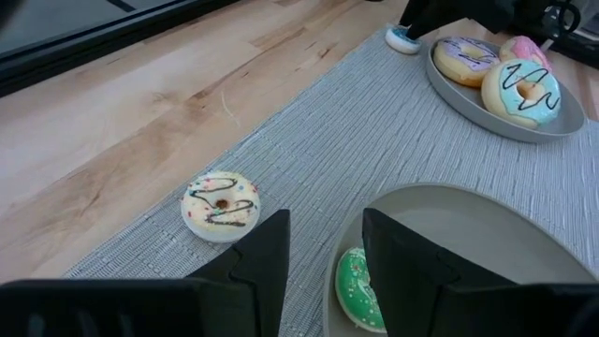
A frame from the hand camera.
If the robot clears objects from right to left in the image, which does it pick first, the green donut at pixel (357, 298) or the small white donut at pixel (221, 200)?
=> The green donut.
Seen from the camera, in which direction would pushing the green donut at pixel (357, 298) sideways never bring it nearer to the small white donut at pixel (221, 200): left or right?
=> Right.
